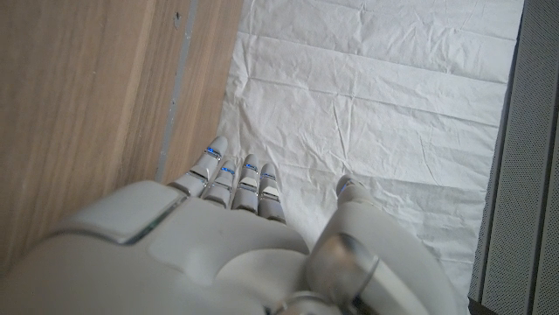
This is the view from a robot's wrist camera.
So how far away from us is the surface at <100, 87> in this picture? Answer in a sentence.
The camera is separated from the surface at <100, 87> by 5.5 in.

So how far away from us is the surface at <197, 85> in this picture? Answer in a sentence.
The camera is separated from the surface at <197, 85> by 12.7 in.

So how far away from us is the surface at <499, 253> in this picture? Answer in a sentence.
The camera is separated from the surface at <499, 253> by 43.4 in.

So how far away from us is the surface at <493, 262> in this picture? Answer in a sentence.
The camera is separated from the surface at <493, 262> by 44.1 in.

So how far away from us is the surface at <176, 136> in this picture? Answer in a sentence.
The camera is separated from the surface at <176, 136> by 11.0 in.

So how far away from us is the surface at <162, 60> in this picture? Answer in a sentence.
The camera is separated from the surface at <162, 60> by 8.3 in.

